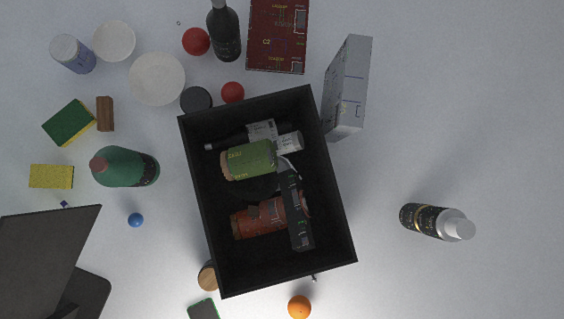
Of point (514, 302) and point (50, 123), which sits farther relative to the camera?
point (514, 302)

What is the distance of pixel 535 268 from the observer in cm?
109.6

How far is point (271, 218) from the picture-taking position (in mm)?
911

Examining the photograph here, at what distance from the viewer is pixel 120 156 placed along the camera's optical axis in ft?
2.567

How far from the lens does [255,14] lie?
1.065m

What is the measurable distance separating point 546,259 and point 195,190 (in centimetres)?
97.6

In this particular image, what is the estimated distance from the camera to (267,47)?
3.483 feet

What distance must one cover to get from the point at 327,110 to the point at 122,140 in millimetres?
548

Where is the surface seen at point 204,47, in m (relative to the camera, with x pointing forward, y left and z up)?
(1.017, 0.204, 0.295)

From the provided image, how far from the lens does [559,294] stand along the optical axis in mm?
1096

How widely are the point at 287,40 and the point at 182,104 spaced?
336mm

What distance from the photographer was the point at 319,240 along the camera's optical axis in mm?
1055

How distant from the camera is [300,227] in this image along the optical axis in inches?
33.63

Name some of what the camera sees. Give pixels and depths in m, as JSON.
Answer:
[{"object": "monitor", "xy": [29, 293], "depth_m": 0.741}, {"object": "bottle", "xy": [223, 28], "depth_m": 0.863}, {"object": "sponge", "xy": [51, 176], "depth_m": 0.983}]

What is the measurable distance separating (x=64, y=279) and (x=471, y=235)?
2.946 feet

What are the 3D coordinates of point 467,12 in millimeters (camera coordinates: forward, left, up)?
(1130, -534, 426)
